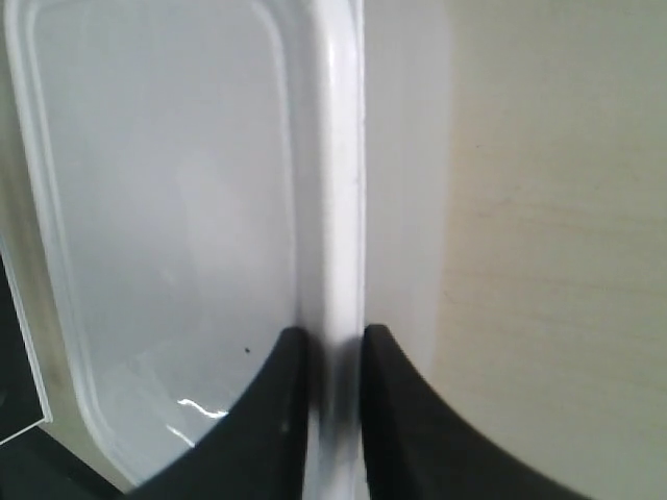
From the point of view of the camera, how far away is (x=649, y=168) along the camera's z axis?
0.12m

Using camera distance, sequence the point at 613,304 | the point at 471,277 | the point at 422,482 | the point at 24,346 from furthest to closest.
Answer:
the point at 24,346
the point at 471,277
the point at 613,304
the point at 422,482

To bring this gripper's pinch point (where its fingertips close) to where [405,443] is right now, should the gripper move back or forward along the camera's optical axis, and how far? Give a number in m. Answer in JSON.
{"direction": "back", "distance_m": 0.048}

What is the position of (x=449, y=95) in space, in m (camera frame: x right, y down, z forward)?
(0.033, -0.037, 0.144)

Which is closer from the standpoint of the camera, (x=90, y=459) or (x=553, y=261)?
(x=553, y=261)

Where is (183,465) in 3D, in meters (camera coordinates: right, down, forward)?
(-0.019, 0.030, 0.066)

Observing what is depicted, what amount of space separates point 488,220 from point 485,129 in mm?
25

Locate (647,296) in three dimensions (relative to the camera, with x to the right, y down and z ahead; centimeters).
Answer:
(7.7, 1.7, 12.7)

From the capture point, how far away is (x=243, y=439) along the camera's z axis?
0.238 ft

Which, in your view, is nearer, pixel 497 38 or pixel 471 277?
pixel 497 38

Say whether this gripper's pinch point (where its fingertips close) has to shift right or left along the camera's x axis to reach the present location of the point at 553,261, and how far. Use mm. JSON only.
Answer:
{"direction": "right", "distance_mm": 60}

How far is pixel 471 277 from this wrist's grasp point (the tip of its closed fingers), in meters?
0.06

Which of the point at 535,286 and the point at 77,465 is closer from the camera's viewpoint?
the point at 535,286

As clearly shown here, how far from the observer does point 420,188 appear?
157 millimetres

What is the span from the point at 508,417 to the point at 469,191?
0.233 ft

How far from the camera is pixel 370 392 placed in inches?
3.82

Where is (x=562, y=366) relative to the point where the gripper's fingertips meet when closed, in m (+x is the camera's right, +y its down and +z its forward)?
(0.065, 0.007, 0.024)

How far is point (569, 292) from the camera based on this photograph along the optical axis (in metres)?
0.14

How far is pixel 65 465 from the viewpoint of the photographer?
43.3 centimetres

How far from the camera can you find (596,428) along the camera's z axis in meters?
0.14

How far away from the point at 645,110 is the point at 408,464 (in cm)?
9.8

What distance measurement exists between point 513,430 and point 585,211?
0.238 ft

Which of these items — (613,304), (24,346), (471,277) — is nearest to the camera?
(613,304)

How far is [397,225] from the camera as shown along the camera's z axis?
16.5cm

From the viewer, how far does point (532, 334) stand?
0.15 m

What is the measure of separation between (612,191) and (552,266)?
2.5cm

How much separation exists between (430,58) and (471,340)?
0.279 feet
